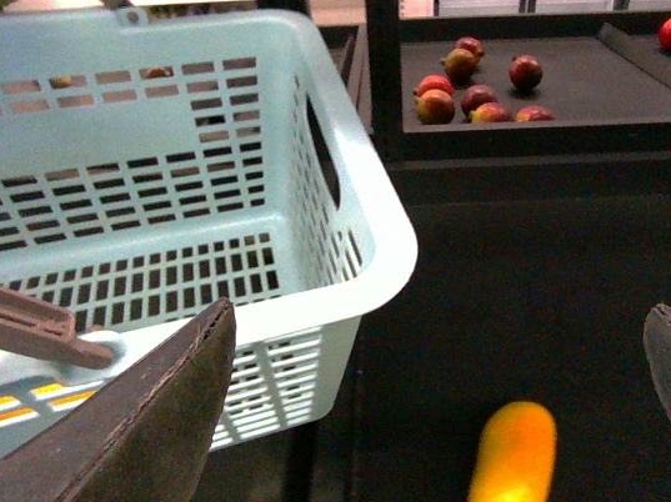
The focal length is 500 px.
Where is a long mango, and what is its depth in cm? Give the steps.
Position in the image: (512, 460)
Edge pixels: (478, 447), (555, 462)
Size in the image = sqrt((555 - 478)**2 + (462 - 447)**2) = 78 px
Physical size ~ 6.5 cm
Distance = focal length * physical size / size in the image = 500 * 6.5 / 78 = 41.7 cm
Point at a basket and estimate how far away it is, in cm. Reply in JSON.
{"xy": [372, 216], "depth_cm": 22.8}
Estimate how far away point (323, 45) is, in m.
0.35
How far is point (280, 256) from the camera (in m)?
0.45
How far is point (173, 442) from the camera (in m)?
0.08
